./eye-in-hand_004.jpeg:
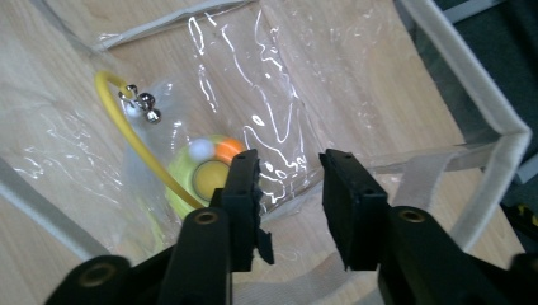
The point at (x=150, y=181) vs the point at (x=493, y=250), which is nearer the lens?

the point at (x=150, y=181)

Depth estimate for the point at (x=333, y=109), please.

It's 34.2 centimeters away.

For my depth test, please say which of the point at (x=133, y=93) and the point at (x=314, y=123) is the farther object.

The point at (x=314, y=123) is the farther one.

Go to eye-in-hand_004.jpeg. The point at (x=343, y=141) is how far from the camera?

About 34.1 centimeters from the camera.

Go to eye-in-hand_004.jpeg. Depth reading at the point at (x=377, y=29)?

37.1 centimeters, roughly.

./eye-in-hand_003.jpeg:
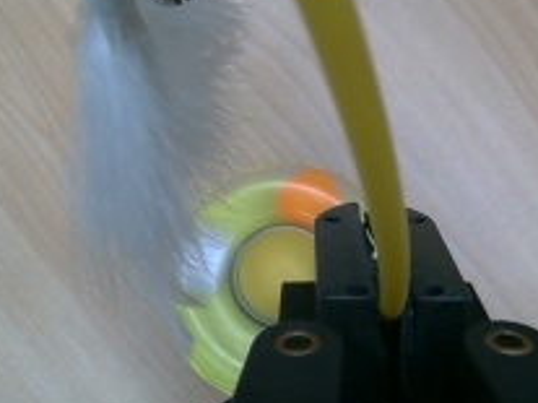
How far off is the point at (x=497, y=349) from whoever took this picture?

It's roughly 7.1 centimeters from the lens.

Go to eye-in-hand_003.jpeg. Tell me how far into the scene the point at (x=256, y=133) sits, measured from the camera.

Looks like 29.5 centimeters.

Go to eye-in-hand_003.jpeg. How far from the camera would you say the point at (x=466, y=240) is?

Maybe 29.3 centimeters.

